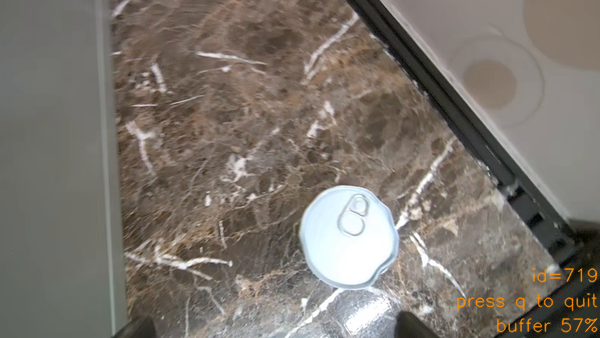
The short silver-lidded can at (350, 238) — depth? Approx. 0.195 m.
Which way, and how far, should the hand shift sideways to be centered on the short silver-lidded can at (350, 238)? Right by 0.061 m.
